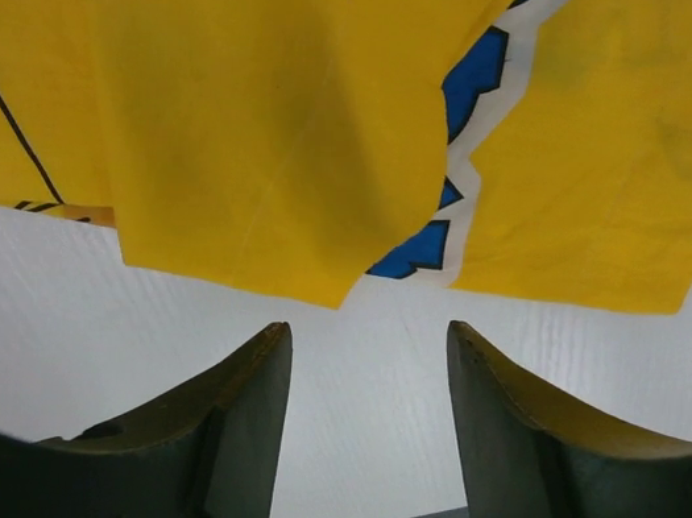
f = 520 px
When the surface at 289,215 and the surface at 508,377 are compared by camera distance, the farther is the surface at 289,215.
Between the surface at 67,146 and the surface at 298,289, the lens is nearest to the surface at 67,146.
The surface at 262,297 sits 19.2cm from the camera.
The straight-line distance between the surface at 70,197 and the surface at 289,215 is 7.0cm.
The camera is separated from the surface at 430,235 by 18.0cm.
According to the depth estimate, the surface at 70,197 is 16.7cm from the camera.
